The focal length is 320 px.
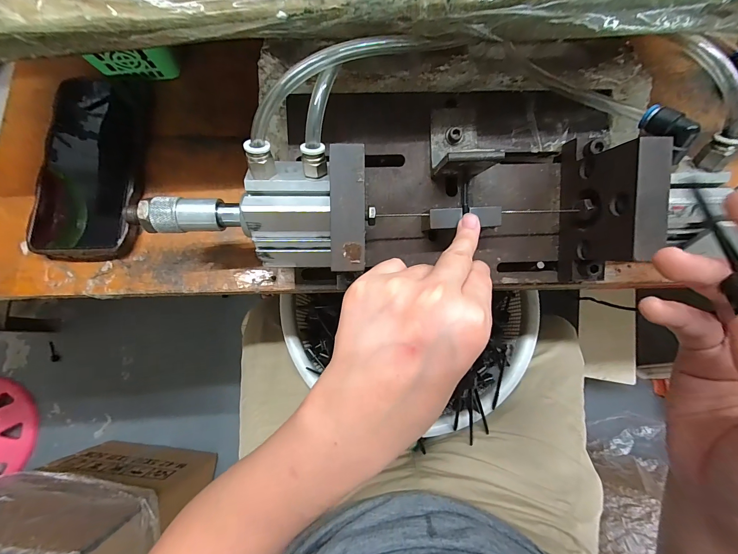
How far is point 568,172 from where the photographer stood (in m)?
0.242

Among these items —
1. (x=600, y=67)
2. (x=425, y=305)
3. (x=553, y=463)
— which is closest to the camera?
(x=425, y=305)

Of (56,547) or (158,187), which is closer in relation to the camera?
(158,187)

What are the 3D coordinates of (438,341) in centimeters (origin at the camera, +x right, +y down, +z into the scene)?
(3.1, 2.8, 14.1)

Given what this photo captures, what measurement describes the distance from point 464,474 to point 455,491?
0.022 metres

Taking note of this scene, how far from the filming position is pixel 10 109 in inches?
11.65

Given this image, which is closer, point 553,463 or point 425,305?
point 425,305

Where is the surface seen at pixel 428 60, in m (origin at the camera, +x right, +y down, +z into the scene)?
(0.048, -0.173, 0.255)

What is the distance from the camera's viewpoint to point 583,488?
371 millimetres

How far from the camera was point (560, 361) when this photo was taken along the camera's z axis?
0.454 meters

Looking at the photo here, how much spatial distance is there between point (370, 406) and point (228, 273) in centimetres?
18.7

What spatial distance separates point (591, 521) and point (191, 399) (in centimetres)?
98.8

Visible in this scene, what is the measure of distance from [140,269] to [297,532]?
296 millimetres

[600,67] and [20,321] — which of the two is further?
[20,321]

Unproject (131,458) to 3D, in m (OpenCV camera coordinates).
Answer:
(-0.577, 0.442, 0.779)

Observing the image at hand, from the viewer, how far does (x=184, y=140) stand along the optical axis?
294 millimetres

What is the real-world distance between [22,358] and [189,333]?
0.461m

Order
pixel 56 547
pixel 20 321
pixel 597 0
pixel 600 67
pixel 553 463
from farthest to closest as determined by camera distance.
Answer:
1. pixel 20 321
2. pixel 56 547
3. pixel 553 463
4. pixel 600 67
5. pixel 597 0

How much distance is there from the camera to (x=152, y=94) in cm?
30.3

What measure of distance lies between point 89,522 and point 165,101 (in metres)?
0.631

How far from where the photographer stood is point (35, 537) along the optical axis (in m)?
0.454

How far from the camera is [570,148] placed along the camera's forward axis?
23.8cm

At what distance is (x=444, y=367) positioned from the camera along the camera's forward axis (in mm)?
143
